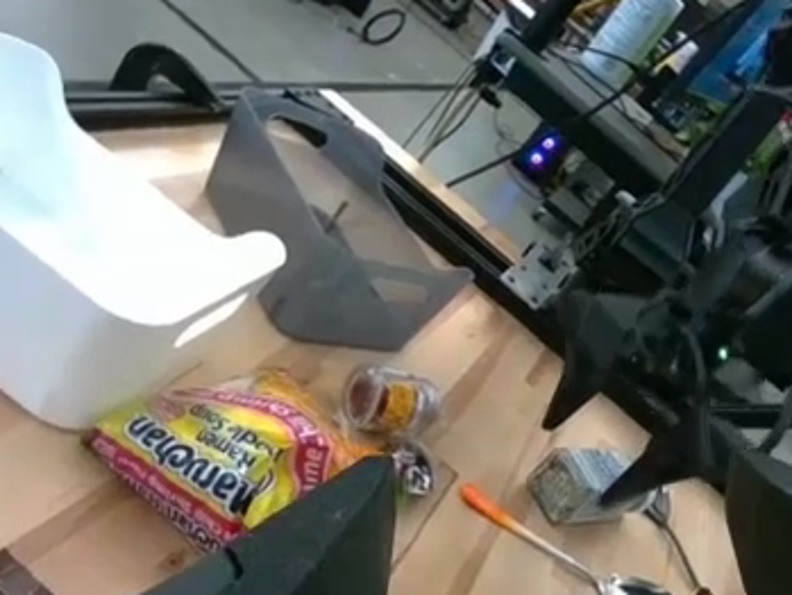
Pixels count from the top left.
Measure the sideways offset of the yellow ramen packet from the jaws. Around 0.132 m left.
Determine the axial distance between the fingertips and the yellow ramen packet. It's 0.193 m.
